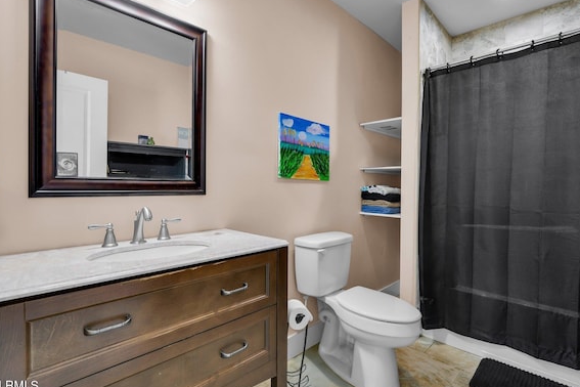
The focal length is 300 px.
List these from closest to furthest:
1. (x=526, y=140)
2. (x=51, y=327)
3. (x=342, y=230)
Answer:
(x=51, y=327), (x=526, y=140), (x=342, y=230)

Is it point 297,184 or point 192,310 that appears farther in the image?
point 297,184

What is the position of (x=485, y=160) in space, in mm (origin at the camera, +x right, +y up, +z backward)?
(1311, 226, -2054)

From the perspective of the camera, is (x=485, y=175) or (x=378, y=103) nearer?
(x=485, y=175)

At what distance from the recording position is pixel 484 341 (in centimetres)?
207

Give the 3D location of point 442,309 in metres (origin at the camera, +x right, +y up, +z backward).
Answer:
(1.10, -0.84, -2.24)

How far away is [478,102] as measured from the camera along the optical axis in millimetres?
2081

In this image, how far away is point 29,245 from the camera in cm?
109

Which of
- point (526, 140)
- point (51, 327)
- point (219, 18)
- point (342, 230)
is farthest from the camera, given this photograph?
point (342, 230)

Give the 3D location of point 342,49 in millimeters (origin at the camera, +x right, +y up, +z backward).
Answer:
(412, 1140, -2379)

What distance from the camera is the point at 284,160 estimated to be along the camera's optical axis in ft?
6.37

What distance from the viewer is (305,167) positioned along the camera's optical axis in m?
2.09

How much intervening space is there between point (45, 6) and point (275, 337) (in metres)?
1.56

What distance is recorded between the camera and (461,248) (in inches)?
84.6

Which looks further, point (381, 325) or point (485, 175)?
point (485, 175)

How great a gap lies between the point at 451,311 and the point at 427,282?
0.82 ft

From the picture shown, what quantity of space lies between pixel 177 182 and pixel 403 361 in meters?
1.80

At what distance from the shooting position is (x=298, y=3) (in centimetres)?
203

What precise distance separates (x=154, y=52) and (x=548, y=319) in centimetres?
263

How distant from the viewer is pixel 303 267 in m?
1.95

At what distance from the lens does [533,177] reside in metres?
1.88

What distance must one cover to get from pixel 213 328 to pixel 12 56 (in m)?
1.19

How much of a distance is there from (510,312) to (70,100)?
266 centimetres
